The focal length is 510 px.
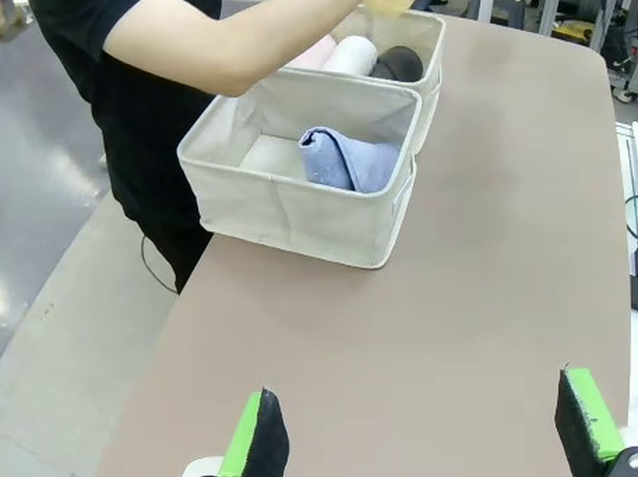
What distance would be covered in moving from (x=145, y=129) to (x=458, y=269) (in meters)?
0.513

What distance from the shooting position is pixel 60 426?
1.409 meters

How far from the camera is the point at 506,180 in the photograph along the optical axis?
75.3 cm

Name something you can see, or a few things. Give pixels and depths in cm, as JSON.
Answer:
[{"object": "dark grey towel", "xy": [399, 63], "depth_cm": 83.0}]

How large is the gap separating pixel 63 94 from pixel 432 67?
8.058 feet

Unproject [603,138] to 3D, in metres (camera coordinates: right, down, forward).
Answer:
(0.516, -0.187, 0.810)

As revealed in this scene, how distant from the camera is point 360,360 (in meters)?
0.591

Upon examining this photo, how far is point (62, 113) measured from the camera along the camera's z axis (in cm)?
238.8

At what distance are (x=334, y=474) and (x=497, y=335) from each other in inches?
10.41

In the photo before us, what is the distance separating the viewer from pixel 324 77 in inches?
27.98

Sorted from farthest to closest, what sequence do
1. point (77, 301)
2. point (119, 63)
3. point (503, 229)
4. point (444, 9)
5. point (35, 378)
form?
point (444, 9) → point (77, 301) → point (35, 378) → point (503, 229) → point (119, 63)

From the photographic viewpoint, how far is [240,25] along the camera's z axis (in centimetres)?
53.2

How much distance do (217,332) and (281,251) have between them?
144 millimetres

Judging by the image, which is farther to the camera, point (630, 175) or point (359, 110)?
point (630, 175)

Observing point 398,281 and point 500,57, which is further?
point 500,57

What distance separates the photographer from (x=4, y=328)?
5.376ft

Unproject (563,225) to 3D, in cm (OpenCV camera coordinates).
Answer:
(36.4, -2.1, 69.5)

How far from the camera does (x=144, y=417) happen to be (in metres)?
0.557
